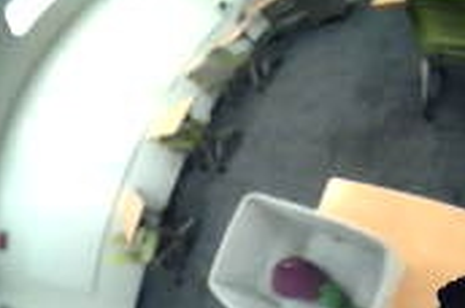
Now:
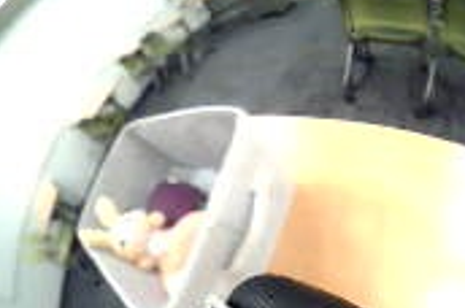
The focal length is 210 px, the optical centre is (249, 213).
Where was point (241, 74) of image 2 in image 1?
[314, 87]
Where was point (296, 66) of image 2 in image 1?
[368, 78]
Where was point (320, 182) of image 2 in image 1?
[401, 254]
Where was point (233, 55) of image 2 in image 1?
[303, 66]
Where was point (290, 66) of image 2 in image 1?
[363, 78]
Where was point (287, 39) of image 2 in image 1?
[356, 47]
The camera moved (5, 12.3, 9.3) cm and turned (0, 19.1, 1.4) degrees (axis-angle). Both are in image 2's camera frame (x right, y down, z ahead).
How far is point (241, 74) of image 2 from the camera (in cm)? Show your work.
Same point in image 1: (314, 87)
Lens distortion: too large to triangulate
Depth ≈ 181.2 cm
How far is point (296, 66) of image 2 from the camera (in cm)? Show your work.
Same point in image 1: (368, 78)
Lens distortion: too large to triangulate
Depth ≈ 154.3 cm
